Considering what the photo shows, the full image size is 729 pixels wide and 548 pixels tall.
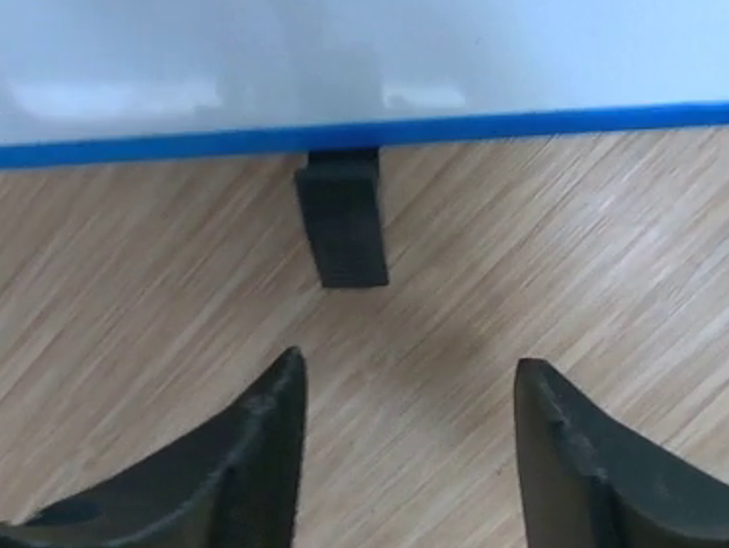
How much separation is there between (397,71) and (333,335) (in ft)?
0.213

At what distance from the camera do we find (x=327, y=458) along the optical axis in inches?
6.98

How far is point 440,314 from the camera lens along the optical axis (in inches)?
6.53

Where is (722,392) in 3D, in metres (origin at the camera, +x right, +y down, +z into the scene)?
(0.080, 0.027, 0.165)

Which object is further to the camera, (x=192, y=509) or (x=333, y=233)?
(x=333, y=233)

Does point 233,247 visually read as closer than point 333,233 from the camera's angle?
No

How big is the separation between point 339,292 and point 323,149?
0.039 meters

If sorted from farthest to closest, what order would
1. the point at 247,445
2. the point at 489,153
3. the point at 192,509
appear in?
the point at 489,153
the point at 247,445
the point at 192,509

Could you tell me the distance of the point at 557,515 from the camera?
0.324 feet

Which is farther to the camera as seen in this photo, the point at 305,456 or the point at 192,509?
the point at 305,456

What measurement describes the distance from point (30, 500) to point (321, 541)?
69mm

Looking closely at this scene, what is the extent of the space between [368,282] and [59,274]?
72mm

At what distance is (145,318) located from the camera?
0.172m

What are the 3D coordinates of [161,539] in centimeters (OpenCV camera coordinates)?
(-1.7, 2.3, 6.8)

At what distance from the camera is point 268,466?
11.1 cm

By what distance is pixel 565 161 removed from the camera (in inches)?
6.10

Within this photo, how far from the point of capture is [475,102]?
12.9 cm

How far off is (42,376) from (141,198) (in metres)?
0.048

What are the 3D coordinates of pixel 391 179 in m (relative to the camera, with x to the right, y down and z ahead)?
(0.006, -0.020, 0.159)

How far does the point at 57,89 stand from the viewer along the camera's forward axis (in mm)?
135

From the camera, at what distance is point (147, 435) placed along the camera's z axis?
7.08 inches

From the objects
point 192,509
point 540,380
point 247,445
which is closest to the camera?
point 192,509

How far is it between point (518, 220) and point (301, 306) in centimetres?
5.0
